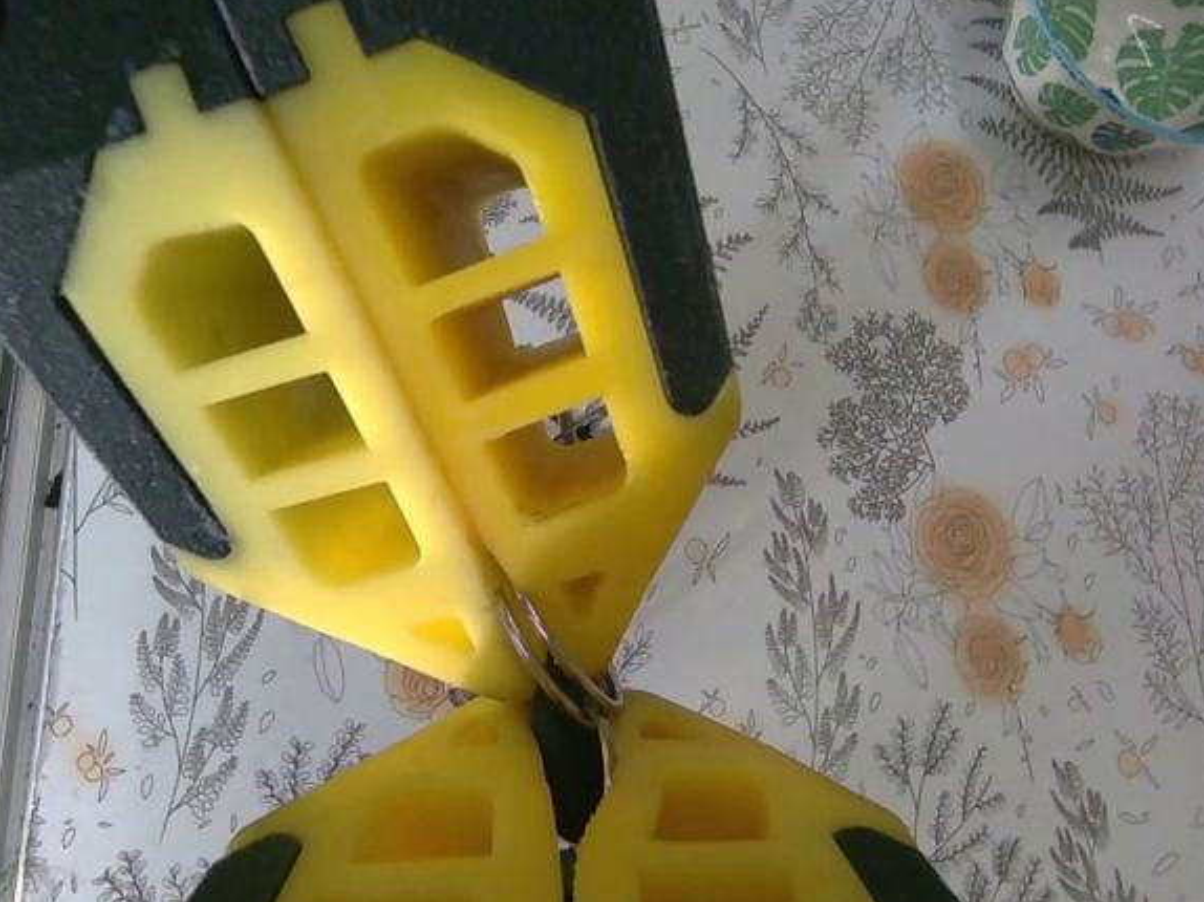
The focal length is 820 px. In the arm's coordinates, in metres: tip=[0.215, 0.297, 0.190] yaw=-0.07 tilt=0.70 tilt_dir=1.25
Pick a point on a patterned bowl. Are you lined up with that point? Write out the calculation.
Patterned bowl: at (1114, 19)
Where the gripper would land, going straight down: (447, 667)
Offset right in the image ~ 0.287 m
Offset up in the image ~ 0.267 m
Image right, in the arm's axes = (cos(yaw), sin(yaw)) = (cos(-0.07), sin(-0.07)) = (0.998, -0.070)
Image up, in the arm's axes = (-sin(yaw), cos(yaw)) = (0.070, 0.998)
Move = offset right * image right + offset up * image up = 0.287 * (0.998, -0.070) + 0.267 * (0.070, 0.998) = (0.305, 0.246) m
Goal = tip + move = (0.215, 0.297) + (0.305, 0.246) = (0.520, 0.543) m
Length of the move = sqrt(0.305**2 + 0.246**2) = 0.392 m
Lined up (within 0.02 m)? 0.392 >= 0.02, so no
